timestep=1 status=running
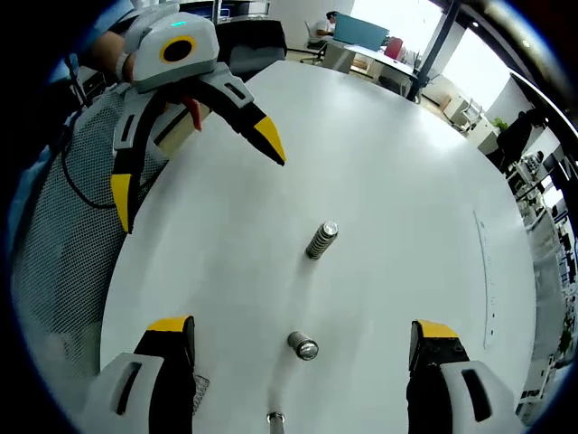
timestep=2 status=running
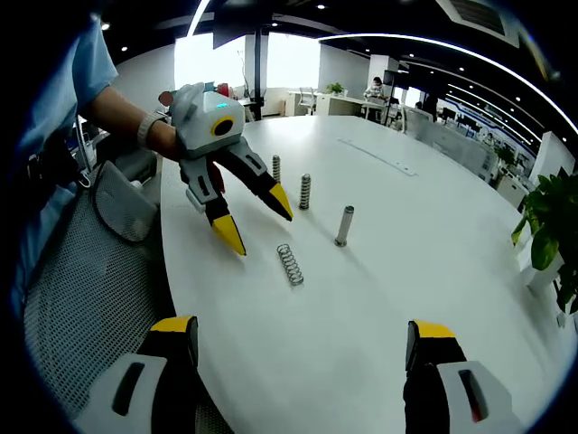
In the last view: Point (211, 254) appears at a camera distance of 22.9 cm.
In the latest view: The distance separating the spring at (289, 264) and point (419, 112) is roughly 185.0 cm.
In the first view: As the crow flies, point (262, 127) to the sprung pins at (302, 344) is 18.1 cm.
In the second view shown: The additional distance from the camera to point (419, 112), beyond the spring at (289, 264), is 100.1 cm.
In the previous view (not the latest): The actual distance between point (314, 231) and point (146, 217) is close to 20.7 cm.
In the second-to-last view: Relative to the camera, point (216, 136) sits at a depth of 25.2 cm.
